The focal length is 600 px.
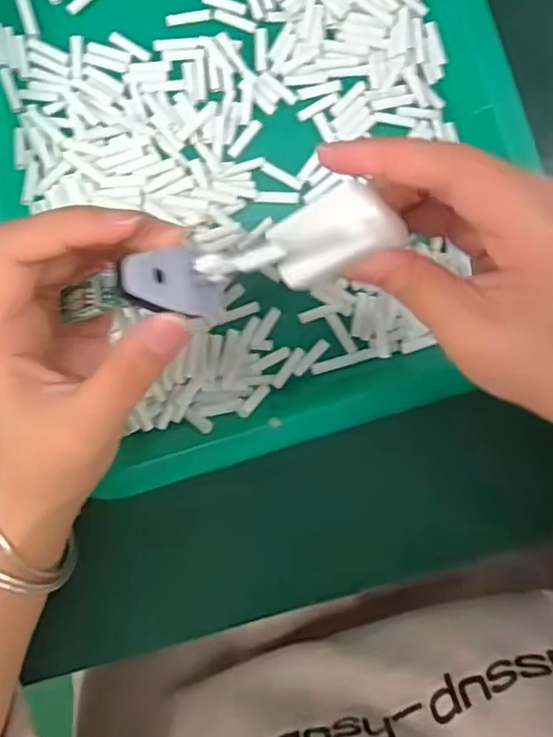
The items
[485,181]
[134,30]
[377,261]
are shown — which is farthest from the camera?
[134,30]

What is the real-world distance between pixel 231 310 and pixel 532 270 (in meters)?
0.152

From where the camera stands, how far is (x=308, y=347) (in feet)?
1.012

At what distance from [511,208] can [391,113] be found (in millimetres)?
152

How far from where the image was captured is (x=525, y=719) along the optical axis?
24.8 centimetres

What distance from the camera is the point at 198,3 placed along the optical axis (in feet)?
0.908

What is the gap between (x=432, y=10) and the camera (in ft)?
0.926

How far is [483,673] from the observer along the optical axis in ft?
0.874

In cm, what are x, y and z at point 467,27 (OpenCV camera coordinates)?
(9.4, -16.9, 27.7)

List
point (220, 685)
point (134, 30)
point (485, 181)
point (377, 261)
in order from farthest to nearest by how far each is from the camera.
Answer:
point (220, 685) → point (134, 30) → point (377, 261) → point (485, 181)

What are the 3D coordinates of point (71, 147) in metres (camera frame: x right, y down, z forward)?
(-0.103, -0.112, 0.278)

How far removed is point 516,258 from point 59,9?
0.830ft

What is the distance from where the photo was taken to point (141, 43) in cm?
27.6

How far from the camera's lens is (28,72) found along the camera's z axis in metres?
0.273

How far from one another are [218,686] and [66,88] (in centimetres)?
29.8

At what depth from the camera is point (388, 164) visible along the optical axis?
17.6 cm

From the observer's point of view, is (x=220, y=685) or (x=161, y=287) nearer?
(x=161, y=287)

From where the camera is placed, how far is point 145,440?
0.965 feet

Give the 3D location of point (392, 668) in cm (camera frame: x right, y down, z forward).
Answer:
(4.7, 12.0, 29.0)

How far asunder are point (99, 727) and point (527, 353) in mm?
344

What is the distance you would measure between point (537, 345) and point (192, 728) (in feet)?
0.757

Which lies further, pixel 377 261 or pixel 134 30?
pixel 134 30
